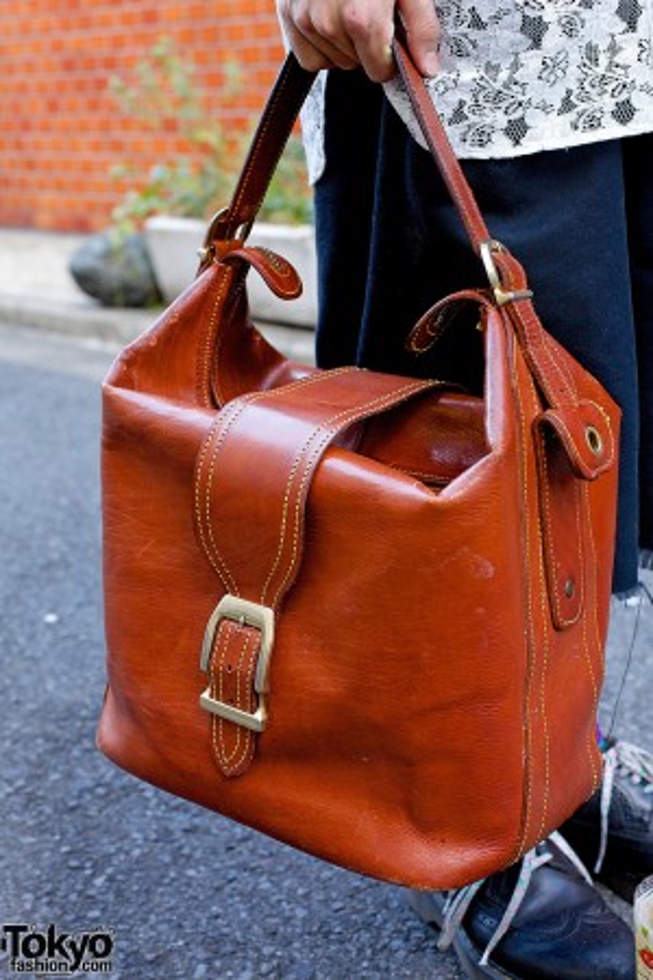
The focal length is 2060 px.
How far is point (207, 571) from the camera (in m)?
1.166
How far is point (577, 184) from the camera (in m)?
1.177
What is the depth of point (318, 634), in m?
1.120
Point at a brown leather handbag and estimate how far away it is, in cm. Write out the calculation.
Pixel: (360, 567)
Opposite edges: (288, 64), (425, 887)
Size in the image = √((425 − 288)² + (887 − 64)²) = 834 px
True size ≈ 45.6 cm
Depth = focal length × true size ÷ size in the image = 2060 × 45.6 ÷ 834 = 112.6 cm
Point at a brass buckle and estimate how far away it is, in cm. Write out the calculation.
Pixel: (262, 667)
Opposite edges: (240, 724), (242, 599)
Size in the image = √((242 − 240)² + (724 − 599)²) = 125 px
True size ≈ 6.9 cm
Depth = focal length × true size ÷ size in the image = 2060 × 6.9 ÷ 125 = 113.7 cm
